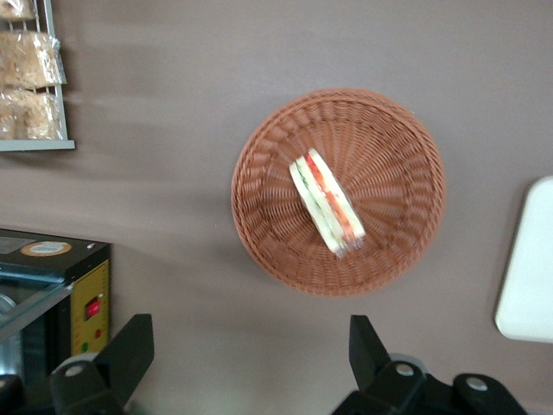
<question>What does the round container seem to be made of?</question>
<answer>It seems to be made of woven wicker.</answer>
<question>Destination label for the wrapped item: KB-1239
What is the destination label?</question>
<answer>The destination label is KB-1239.</answer>
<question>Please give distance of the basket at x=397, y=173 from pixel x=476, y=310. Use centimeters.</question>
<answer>That's roughly 27.5 cm.</answer>
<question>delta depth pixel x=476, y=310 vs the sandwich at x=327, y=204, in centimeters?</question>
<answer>12.4 cm.</answer>
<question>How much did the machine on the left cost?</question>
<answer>The photo can't show what the machine cost, so I can't tell.</answer>
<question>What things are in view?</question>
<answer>Wicker basket, wrapped sandwich, rack with packaged food, black and yellow machine, white rounded object, black gripper</answer>
